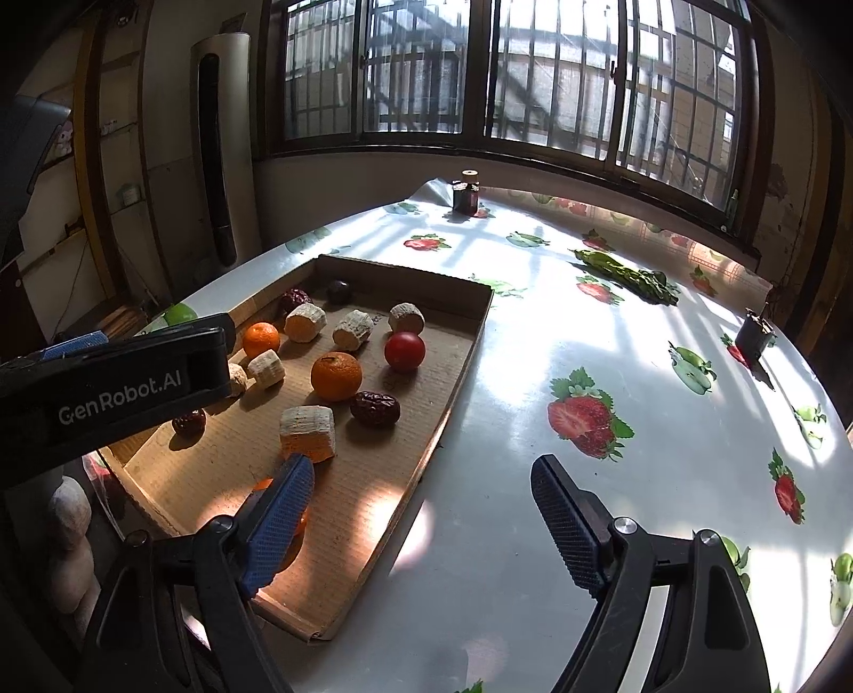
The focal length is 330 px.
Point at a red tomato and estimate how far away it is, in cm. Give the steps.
Location: (404, 349)
Edges: (384, 351), (425, 351)
Apparent size = 425 - 384 = 41 px
Real size ~ 3.0 cm
Depth = focal length * real size / apparent size = 330 * 3.0 / 41 = 24.1 cm
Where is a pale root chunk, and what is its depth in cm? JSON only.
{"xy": [306, 429], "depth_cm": 16.7}
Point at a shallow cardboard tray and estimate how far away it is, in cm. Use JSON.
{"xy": [182, 484], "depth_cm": 15.9}
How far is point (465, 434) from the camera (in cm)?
21.1
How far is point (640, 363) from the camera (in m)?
0.277
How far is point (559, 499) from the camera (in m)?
0.088
